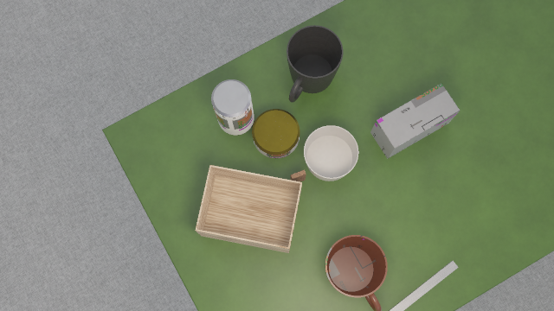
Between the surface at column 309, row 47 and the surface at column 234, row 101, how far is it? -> 8.2 inches
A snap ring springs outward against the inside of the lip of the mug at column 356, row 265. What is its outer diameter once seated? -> 3.7 inches
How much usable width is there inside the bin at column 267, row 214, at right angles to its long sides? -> 4.2 inches
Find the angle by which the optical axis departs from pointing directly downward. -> 13 deg
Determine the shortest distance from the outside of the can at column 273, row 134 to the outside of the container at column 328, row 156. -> 0.7 inches
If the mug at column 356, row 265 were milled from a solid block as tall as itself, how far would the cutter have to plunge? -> 3.3 inches
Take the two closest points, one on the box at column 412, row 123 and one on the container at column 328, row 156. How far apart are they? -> 1.7 inches
